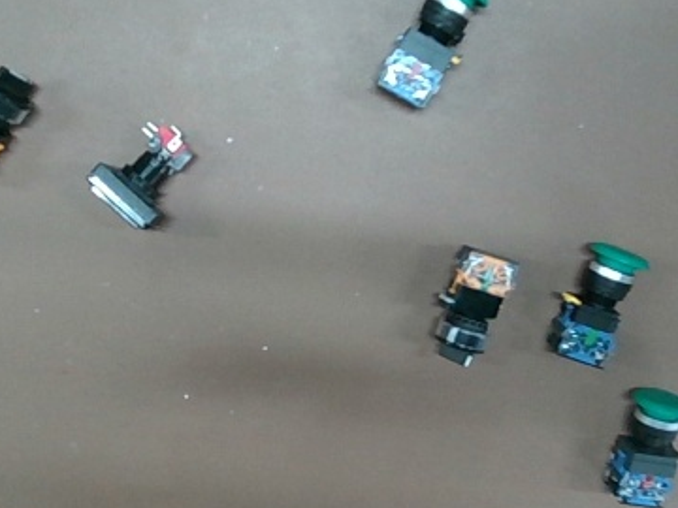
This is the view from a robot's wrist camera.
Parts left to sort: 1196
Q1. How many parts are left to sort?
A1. 1196 parts

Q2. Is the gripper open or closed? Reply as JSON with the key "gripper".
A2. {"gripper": "not visible"}

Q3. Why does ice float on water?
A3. Ice floats because it is less dense than liquid water.

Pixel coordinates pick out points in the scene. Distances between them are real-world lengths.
Q4. Please compute the straight-line distance between the spot at pixel <573, 390> and the spot at pixel <215, 439>.
A4. 25.6 centimetres

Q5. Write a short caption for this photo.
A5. Push buttons and other electrical switch parts lie scattered on a plain brown surface.

Q6. how far away is the green push buttons at pixel <590, 303> from the camera in this shot
A6. 49.1 centimetres

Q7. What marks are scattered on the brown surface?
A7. A few tiny pale specks are scattered across it.

Q8. How far is the spot at pixel <454, 219> from the green push buttons at pixel <590, 303>?
A8. 10.5 centimetres

Q9. Any idea how far the spot at pixel <584, 111> is from the spot at pixel <112, 473>?
A9. 41.3 centimetres

